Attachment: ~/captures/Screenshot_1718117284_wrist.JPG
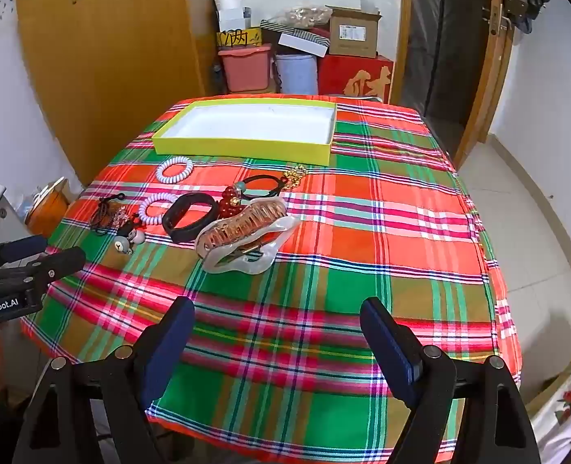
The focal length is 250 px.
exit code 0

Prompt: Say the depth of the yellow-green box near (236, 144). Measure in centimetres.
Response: About 31.8cm.

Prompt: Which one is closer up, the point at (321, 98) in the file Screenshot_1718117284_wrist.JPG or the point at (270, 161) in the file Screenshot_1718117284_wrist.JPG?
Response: The point at (270, 161) in the file Screenshot_1718117284_wrist.JPG.

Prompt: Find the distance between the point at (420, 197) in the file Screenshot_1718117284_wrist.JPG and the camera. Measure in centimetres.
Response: About 28.0cm.

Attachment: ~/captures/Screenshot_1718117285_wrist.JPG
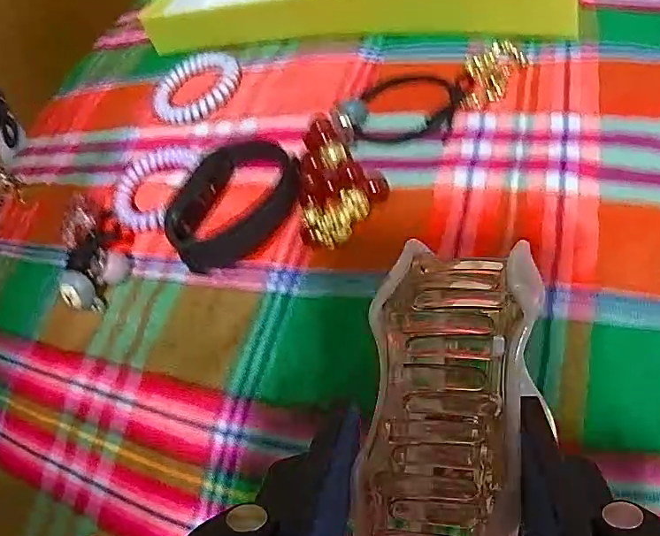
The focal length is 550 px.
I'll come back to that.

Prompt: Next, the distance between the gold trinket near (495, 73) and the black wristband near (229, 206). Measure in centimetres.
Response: About 13.8cm.

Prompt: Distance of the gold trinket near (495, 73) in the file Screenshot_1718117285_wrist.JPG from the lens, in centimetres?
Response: About 23.8cm.

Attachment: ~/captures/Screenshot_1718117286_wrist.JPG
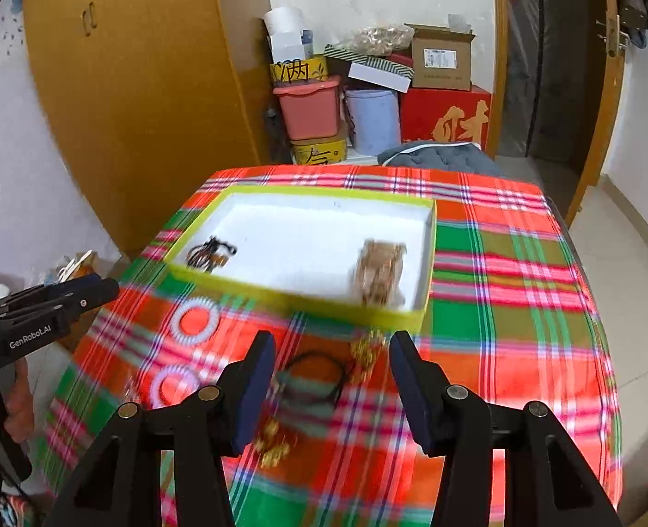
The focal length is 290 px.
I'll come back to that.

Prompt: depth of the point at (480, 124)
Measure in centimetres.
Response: About 95.5cm.

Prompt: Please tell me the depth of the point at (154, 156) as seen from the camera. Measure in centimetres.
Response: About 74.1cm.

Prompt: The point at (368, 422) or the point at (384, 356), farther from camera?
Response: The point at (384, 356).

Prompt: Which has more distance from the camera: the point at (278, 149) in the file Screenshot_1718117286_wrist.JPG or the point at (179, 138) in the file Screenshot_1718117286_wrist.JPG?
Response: The point at (278, 149) in the file Screenshot_1718117286_wrist.JPG.

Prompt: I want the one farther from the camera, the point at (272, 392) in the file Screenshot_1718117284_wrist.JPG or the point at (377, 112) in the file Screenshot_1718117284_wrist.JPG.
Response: The point at (377, 112) in the file Screenshot_1718117284_wrist.JPG.

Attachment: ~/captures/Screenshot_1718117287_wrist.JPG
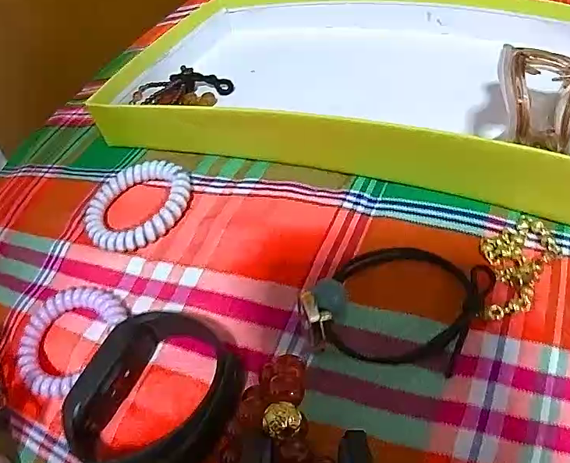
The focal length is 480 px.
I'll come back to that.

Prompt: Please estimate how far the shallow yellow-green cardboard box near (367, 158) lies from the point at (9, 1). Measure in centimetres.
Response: About 91.5cm.

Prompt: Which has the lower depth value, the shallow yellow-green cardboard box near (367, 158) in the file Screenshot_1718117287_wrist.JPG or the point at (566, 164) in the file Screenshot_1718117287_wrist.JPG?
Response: The point at (566, 164) in the file Screenshot_1718117287_wrist.JPG.

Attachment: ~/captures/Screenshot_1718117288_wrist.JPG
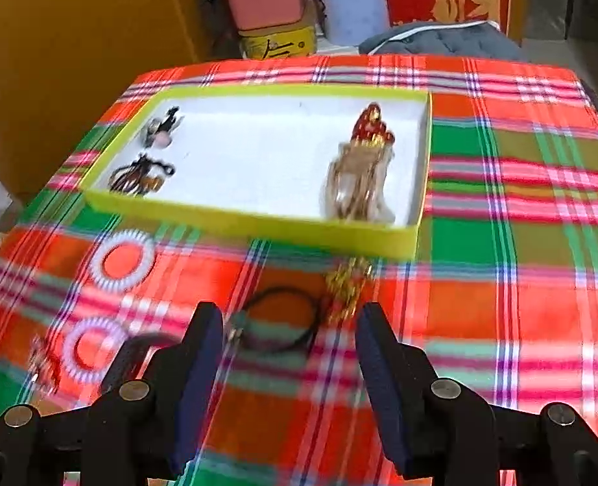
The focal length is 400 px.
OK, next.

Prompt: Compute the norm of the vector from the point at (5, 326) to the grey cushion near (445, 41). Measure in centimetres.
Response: About 97.6cm.

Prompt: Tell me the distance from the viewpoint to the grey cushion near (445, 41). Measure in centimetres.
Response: About 81.3cm.

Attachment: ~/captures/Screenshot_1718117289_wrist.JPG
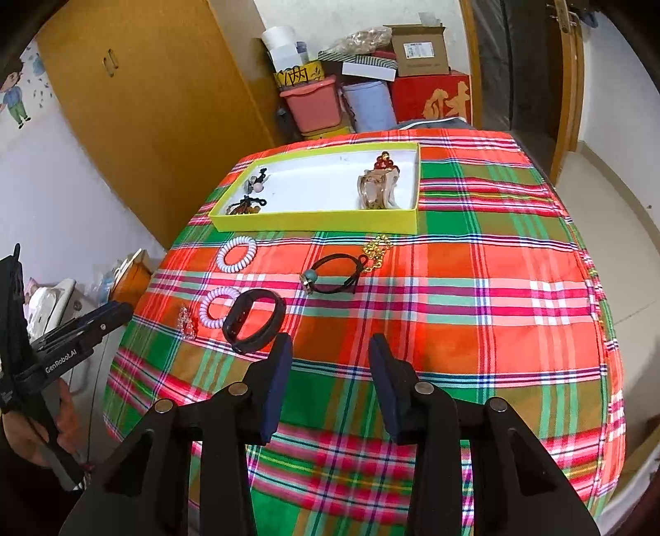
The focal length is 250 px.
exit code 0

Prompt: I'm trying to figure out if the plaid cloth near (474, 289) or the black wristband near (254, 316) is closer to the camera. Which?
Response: The plaid cloth.

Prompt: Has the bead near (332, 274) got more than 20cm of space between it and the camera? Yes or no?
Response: Yes.

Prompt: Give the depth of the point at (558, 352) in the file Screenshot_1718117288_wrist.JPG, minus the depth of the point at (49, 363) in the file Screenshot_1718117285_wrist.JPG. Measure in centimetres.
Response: -4.6cm.

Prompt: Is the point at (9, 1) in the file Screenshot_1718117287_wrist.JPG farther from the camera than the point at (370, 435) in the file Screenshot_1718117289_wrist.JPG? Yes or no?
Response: Yes.

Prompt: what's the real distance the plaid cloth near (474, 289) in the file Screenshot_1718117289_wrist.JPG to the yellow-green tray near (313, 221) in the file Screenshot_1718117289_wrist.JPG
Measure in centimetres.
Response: About 17.9cm.

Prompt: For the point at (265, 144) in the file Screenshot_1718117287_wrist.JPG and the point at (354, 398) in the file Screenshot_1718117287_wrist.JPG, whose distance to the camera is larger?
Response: The point at (265, 144) in the file Screenshot_1718117287_wrist.JPG.

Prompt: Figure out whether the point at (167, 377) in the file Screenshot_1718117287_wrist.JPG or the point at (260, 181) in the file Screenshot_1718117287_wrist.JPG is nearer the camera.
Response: The point at (167, 377) in the file Screenshot_1718117287_wrist.JPG.

